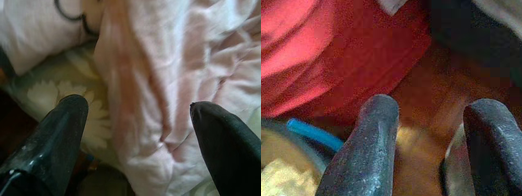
Input: Work out how far the wooden floor at pixel [454, 79] is from the camera's viewpoint. (Unit: millimetres) No need to be exact.
Output: 564 millimeters
Input: Work out how far point [376, 87] is from the camera's viewpoint. (Unit: millimetres) No need to be exact.
Output: 496 millimeters
Input: Work out how far point [510, 3] is from the camera's viewpoint. (Unit: millimetres) No need to be exact.
Output: 297 millimeters
Input: Work out how far point [515, 3] is from the camera's viewpoint. (Unit: millimetres) No need to be exact.
Output: 288 millimeters
Input: Work out how far point [307, 148] is from the camera's viewpoint. (Unit: millimetres) No need to be exact.
Output: 304 millimeters
